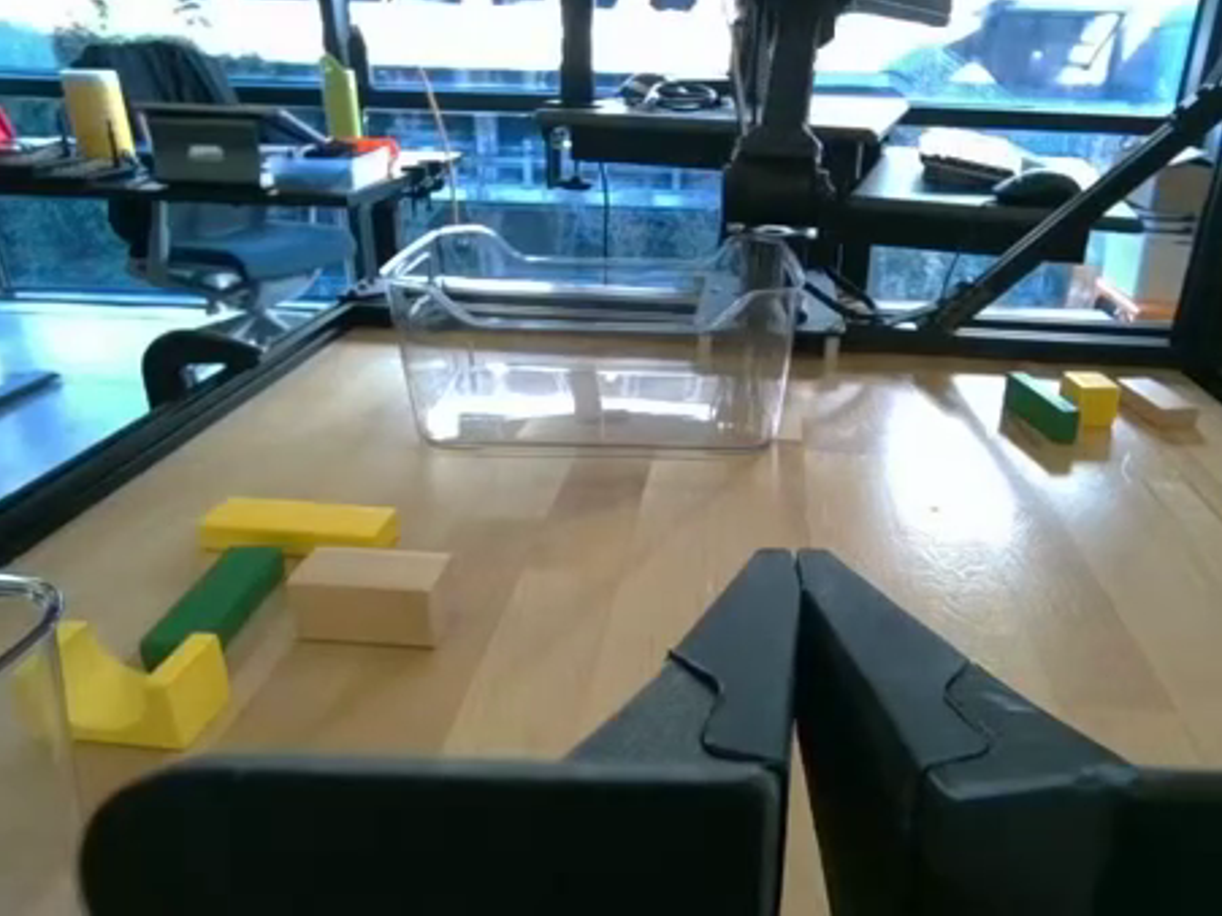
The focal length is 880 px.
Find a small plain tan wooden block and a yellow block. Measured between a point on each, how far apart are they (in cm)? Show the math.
Small plain tan wooden block: pixel (364, 602), depth ≈ 37.1 cm
Yellow block: pixel (291, 524), depth ≈ 43.8 cm
Gap in the image plane ≈ 6.9 cm
Depth gap = 43.8 − 37.1 = 6.7 cm
Straight-line distance = √(gap in the image plane² + depth gap²) = √(6.9² + 6.7²) = 9.6 cm
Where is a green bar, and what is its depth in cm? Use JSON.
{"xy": [1039, 405], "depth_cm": 62.5}
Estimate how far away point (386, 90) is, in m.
3.322
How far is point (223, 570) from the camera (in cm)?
39.3
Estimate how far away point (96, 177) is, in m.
1.952
